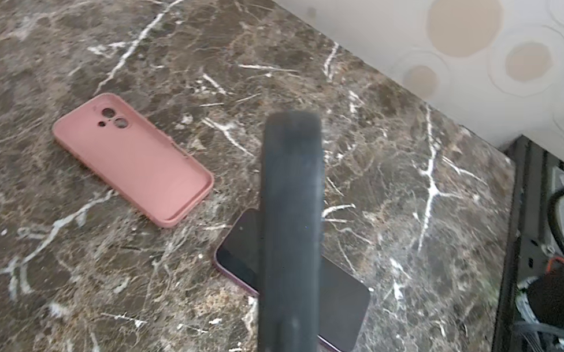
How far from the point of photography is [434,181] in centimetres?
50.6

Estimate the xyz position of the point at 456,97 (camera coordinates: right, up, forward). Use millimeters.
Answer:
(294, 123, 664)

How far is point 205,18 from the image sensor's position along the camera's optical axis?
558 millimetres

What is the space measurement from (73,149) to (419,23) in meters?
0.53

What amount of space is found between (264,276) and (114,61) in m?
0.46

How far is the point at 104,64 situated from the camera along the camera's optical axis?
1.463 ft

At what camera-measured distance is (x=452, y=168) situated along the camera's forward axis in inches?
21.05

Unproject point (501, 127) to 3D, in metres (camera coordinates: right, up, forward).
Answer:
(0.365, 0.074, 0.654)

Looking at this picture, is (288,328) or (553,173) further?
(553,173)

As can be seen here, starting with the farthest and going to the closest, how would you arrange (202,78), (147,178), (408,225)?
(202,78), (408,225), (147,178)

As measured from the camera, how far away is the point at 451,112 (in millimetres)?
680

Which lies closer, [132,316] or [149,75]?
[132,316]

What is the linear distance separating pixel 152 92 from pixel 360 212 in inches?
10.56

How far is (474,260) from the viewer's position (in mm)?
450

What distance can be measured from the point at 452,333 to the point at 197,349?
9.85 inches

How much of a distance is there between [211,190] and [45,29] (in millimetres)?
270

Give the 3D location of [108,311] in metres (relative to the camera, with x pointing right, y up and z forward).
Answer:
(-0.135, -0.099, 0.296)

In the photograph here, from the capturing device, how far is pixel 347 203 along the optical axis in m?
0.44

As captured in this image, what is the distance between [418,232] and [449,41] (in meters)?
0.33

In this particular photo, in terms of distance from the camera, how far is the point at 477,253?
1.502 ft

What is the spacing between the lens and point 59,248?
312 mm

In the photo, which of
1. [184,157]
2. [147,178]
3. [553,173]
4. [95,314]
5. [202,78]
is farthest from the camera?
[553,173]

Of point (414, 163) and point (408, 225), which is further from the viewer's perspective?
point (414, 163)
